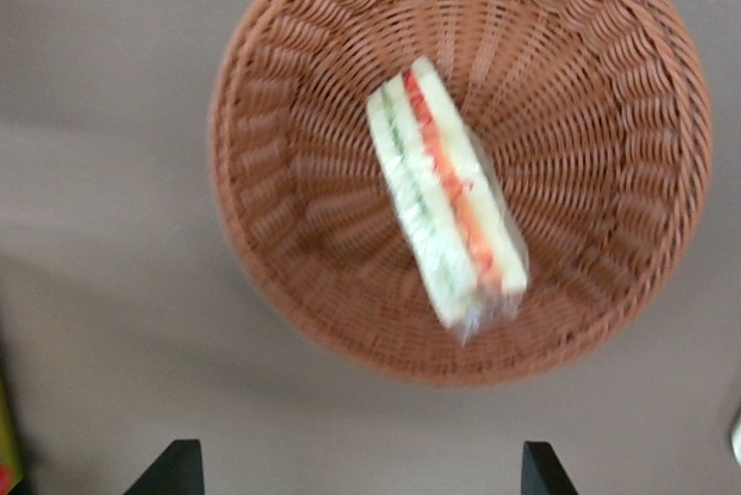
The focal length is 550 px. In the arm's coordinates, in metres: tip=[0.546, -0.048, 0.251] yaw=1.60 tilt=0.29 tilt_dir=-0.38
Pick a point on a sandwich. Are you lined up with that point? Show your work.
Sandwich: pixel (447, 198)
Where the gripper would land: (428, 202)
Gap right in the image ≈ 0.017 m
Gap up in the image ≈ 0.032 m
Image right, in the arm's axes = (cos(yaw), sin(yaw)) = (cos(1.60), sin(1.60)) = (-0.029, 1.000)
Image up, in the arm's axes = (-sin(yaw), cos(yaw)) = (-1.000, -0.029)
Move = gap right * image right + gap up * image up = 0.017 * (-0.029, 1.000) + 0.032 * (-1.000, -0.029) = (-0.032, 0.016) m
Goal = tip + move = (0.546, -0.048) + (-0.032, 0.016) = (0.514, -0.032) m
Distance to move = sqrt((-0.032)^2 + 0.016^2) = 0.036 m
Lined up (within 0.02 m)? 0.036 >= 0.02, so no
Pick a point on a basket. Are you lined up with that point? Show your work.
Basket: pixel (572, 161)
Where the gripper would land: (428, 202)
Gap right in the image ≈ 0.094 m
Gap up in the image ≈ 0.033 m
Image right, in the arm's axes = (cos(yaw), sin(yaw)) = (cos(1.60), sin(1.60)) = (-0.029, 1.000)
Image up, in the arm's axes = (-sin(yaw), cos(yaw)) = (-1.000, -0.029)
Move = gap right * image right + gap up * image up = 0.094 * (-0.029, 1.000) + 0.033 * (-1.000, -0.029) = (-0.036, 0.093) m
Goal = tip + move = (0.546, -0.048) + (-0.036, 0.093) = (0.510, 0.045) m
Distance to move = sqrt((-0.036)^2 + 0.093^2) = 0.100 m
Lined up (within 0.02 m)? 0.100 >= 0.02, so no
